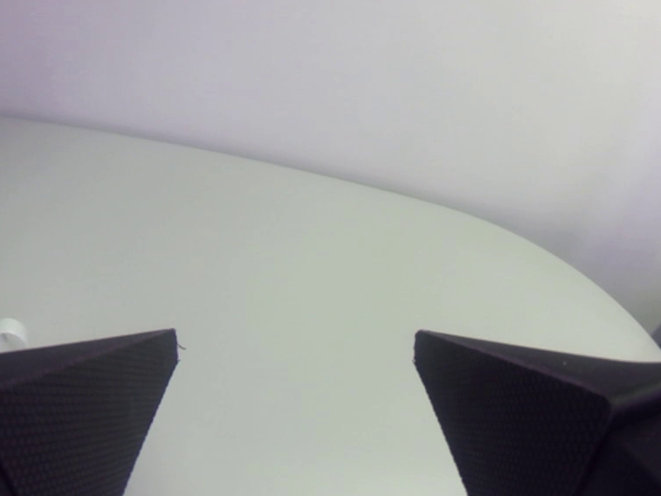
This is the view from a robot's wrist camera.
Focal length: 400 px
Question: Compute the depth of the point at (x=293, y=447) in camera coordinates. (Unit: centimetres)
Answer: 29.6 cm.

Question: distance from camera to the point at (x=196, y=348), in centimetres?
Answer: 34.8 cm.

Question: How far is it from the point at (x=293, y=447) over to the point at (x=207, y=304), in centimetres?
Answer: 17.1 cm.

